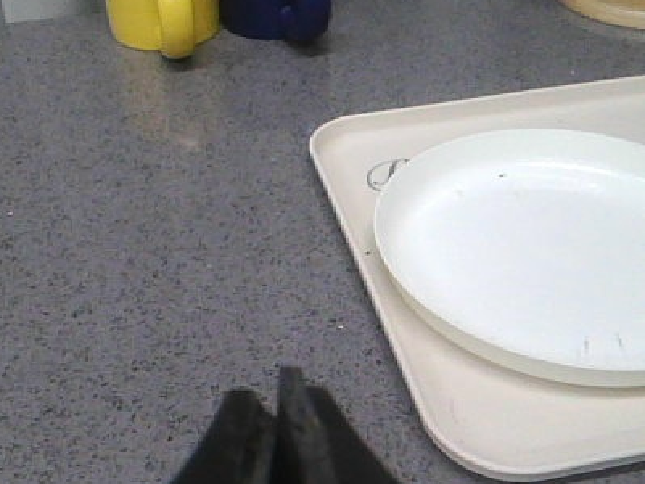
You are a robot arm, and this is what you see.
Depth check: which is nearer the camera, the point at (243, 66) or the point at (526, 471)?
the point at (526, 471)
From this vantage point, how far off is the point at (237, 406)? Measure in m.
approx. 0.112 m
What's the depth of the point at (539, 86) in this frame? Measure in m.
approx. 0.558 m
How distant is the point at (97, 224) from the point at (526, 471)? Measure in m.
approx. 0.260 m
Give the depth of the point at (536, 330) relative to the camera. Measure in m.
approx. 0.364 m
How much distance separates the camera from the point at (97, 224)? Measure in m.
approx. 0.432 m
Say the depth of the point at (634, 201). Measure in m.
approx. 0.442 m
